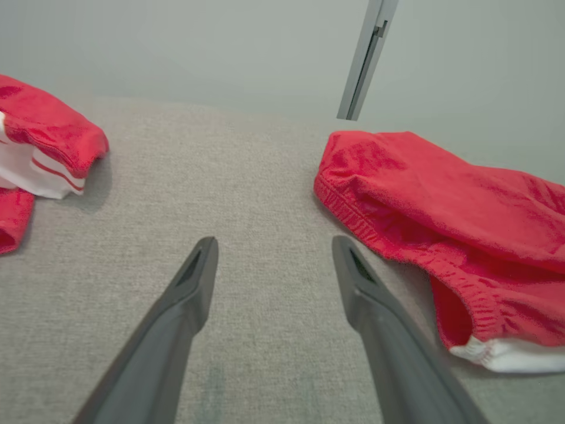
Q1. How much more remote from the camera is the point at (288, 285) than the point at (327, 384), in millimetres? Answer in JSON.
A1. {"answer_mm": 32}

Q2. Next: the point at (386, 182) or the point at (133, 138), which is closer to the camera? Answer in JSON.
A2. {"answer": "point at (386, 182)"}

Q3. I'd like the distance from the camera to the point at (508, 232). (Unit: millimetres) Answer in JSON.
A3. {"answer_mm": 200}

